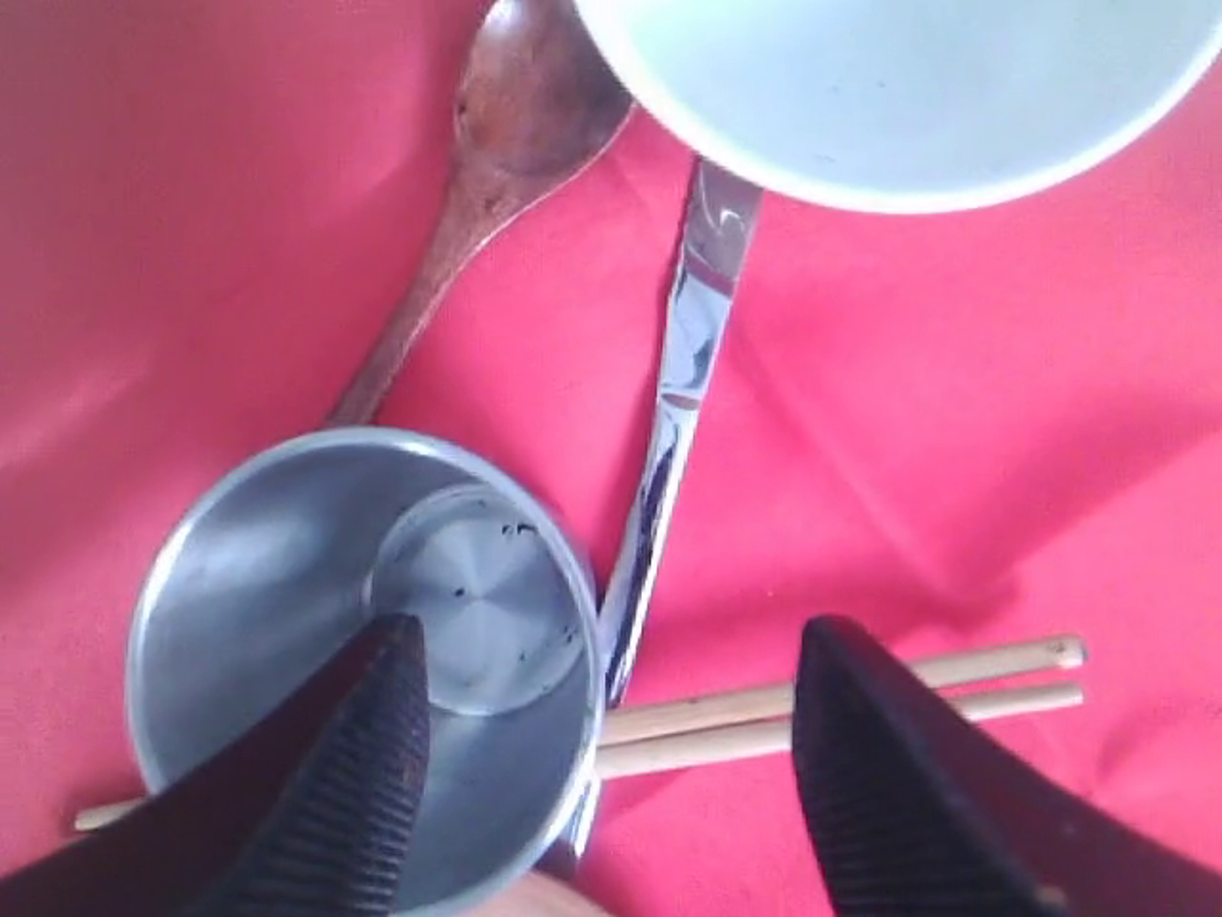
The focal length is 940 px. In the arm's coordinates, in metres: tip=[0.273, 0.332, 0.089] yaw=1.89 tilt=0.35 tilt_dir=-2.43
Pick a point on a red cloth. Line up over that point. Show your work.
Red cloth: at (961, 444)
Where the gripper would land: (667, 552)
Offset right in the image ~ 0.066 m
Offset up in the image ~ 0.027 m
Image right, in the arm's axes = (cos(yaw), sin(yaw)) = (cos(1.89), sin(1.89)) = (-0.314, 0.949)
Image up, in the arm's axes = (-sin(yaw), cos(yaw)) = (-0.949, -0.314)
Move = offset right * image right + offset up * image up = 0.066 * (-0.314, 0.949) + 0.027 * (-0.949, -0.314) = (-0.046, 0.054) m
Goal = tip + move = (0.273, 0.332) + (-0.046, 0.054) = (0.227, 0.386) m
Distance to move = sqrt((-0.046)**2 + 0.054**2) = 0.071 m
Lined up before moving (within 0.02 m)? 0.071 >= 0.02, so no
